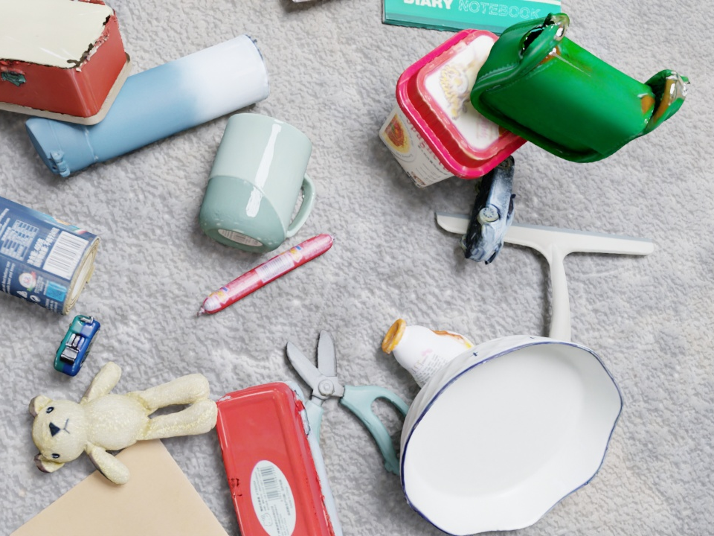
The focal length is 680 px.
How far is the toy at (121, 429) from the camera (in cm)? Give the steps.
Opposite edges: (35, 462), (207, 380)
True span across the line of sight ≈ 16.1 cm
Span in the image = √((207 − 35)² + (462 − 380)²) = 191 px
Distance from the camera = focal length × true span ÷ span in the image = 680 × 16.1 ÷ 191 = 57.3 cm
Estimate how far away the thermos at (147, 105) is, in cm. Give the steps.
Opposite edges: (36, 150), (264, 62)
True span across the line of sight ≈ 22.4 cm
Span in the image = √((264 − 36)² + (150 − 62)²) = 244 px
Distance from the camera = focal length × true span ÷ span in the image = 680 × 22.4 ÷ 244 = 62.4 cm
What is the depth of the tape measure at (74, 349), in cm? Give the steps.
Opposite edges: (90, 316), (61, 372)
True span across the line of sight ≈ 5.4 cm
Span in the image = √((90 − 61)² + (372 − 316)²) = 63 px
Distance from the camera = focal length × true span ÷ span in the image = 680 × 5.4 ÷ 63 = 58.3 cm
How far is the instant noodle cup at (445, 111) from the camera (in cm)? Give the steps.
Opposite edges: (380, 128), (490, 51)
True span across the line of sight ≈ 12.7 cm
Span in the image = √((490 − 380)² + (128 − 51)²) = 134 px
Distance from the camera = focal length × true span ÷ span in the image = 680 × 12.7 ÷ 134 = 64.4 cm
